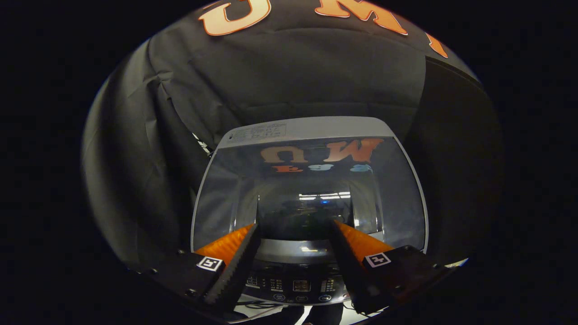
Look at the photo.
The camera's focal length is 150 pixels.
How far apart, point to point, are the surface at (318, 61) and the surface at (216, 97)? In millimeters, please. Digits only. 456
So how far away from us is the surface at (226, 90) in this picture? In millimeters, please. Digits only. 488
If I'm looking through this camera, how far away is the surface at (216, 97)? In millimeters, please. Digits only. 516
